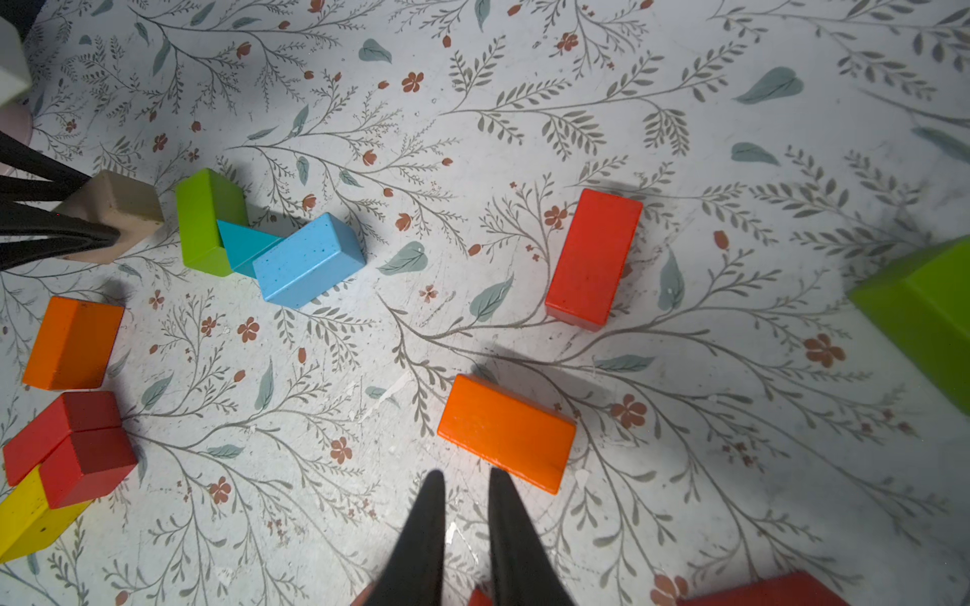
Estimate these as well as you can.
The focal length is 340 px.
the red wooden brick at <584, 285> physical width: 3 centimeters
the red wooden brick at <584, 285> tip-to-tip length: 6 centimeters
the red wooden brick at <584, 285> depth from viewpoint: 16 centimeters
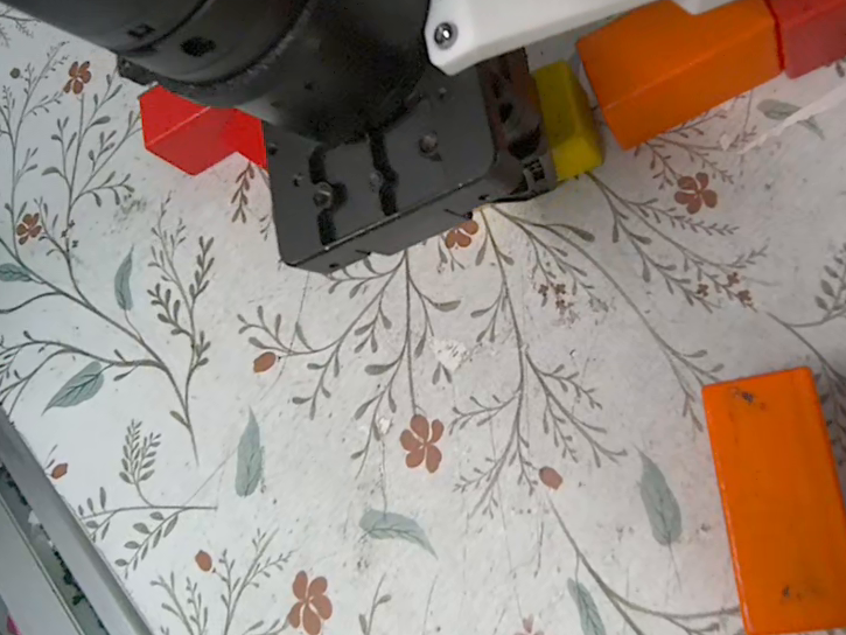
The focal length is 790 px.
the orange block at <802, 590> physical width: 3 centimeters
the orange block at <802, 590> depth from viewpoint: 19 centimeters
